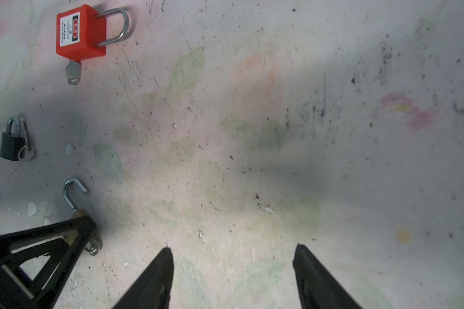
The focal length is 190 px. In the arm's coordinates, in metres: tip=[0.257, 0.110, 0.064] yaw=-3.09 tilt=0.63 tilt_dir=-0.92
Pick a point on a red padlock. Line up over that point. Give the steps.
Red padlock: at (82, 42)
Going straight down, the gripper lands at: (255, 222)
Gap right in the image ≈ -0.159 m
Gap up in the image ≈ 0.146 m
Image right, in the arm's axes = (cos(yaw), sin(yaw)) = (cos(-3.09), sin(-3.09)) = (-0.999, -0.052)
Image up, in the arm's axes = (-sin(yaw), cos(yaw)) = (0.052, -0.999)
Move = gap right × image right + gap up × image up = -0.159 × (-0.999, -0.052) + 0.146 × (0.052, -0.999) = (0.166, -0.138) m
New position = tip + move = (0.257, 0.110) + (0.166, -0.138) = (0.423, -0.028) m
Distance to move = √(0.166² + (-0.138)²) = 0.216 m
Lined up already (within 0.02 m)? 0.216 ≥ 0.02, so no
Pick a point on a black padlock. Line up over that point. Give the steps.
Black padlock: at (12, 143)
Going straight down, the gripper lands at: (255, 222)
Gap right in the image ≈ -0.303 m
Gap up in the image ≈ 0.062 m
Image right, in the arm's axes = (cos(yaw), sin(yaw)) = (cos(-3.09), sin(-3.09)) = (-0.999, -0.052)
Image up, in the arm's axes = (-sin(yaw), cos(yaw)) = (0.052, -0.999)
Move = gap right × image right + gap up × image up = -0.303 × (-0.999, -0.052) + 0.062 × (0.052, -0.999) = (0.306, -0.046) m
New position = tip + move = (0.257, 0.110) + (0.306, -0.046) = (0.563, 0.064) m
Distance to move = √(0.306² + (-0.046)²) = 0.309 m
Lined up already (within 0.02 m)? 0.309 ≥ 0.02, so no
